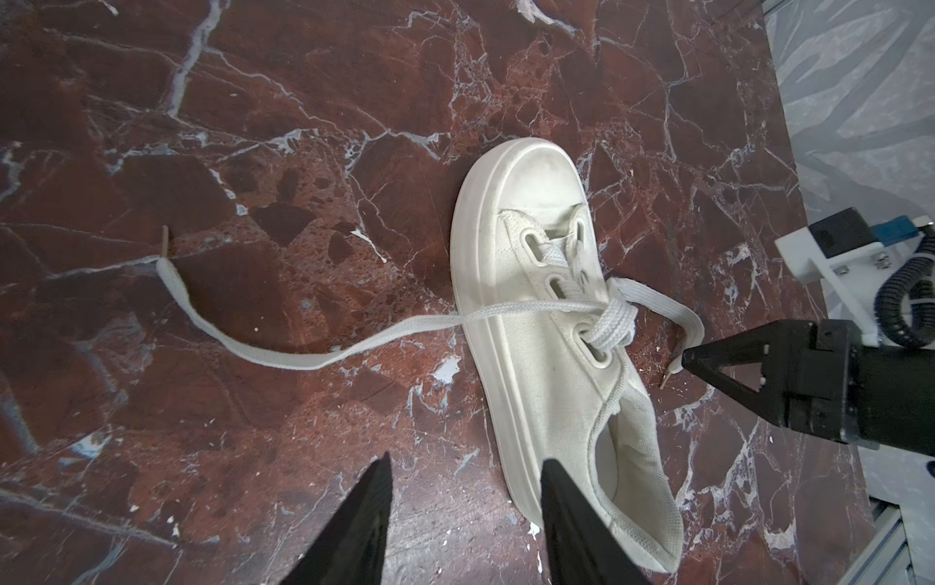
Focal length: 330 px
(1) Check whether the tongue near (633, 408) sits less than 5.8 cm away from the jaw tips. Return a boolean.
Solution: false
